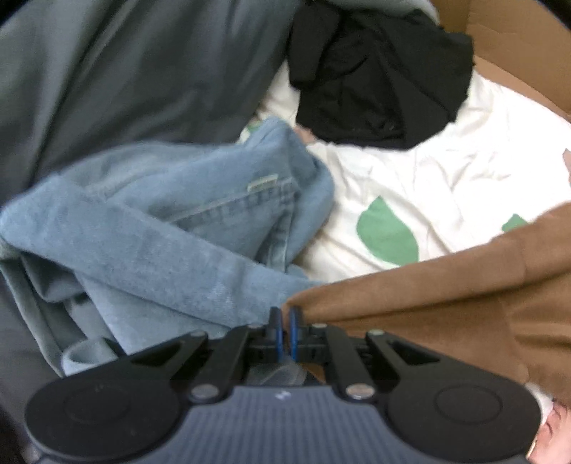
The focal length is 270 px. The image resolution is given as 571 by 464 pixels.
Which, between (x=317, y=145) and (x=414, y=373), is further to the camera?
(x=317, y=145)

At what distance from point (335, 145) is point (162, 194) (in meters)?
0.212

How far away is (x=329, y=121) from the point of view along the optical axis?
11.84 inches

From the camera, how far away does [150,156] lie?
21.6cm

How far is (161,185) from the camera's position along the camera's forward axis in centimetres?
17.1

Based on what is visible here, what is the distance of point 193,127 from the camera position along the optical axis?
10.99 inches

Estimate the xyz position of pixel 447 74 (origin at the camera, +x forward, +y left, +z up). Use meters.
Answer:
(0.238, -0.207, 0.222)

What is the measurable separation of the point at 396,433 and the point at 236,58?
34.6 centimetres

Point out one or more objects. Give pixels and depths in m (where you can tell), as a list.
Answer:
- soft brown garment (446, 303)
- large grey cloth (125, 71): 0.183 m
- bunched black garment (375, 79): 0.266 m

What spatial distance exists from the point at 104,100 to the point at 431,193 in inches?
13.94

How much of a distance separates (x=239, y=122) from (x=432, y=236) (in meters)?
0.270

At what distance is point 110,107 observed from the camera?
0.194 m

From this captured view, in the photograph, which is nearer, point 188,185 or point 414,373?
point 414,373

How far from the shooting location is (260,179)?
19.8cm

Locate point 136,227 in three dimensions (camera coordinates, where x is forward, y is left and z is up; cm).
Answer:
(13.4, 8.5, 1.1)

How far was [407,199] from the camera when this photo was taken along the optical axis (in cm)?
25.1

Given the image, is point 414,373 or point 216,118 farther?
point 216,118

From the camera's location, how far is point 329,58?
0.894 feet
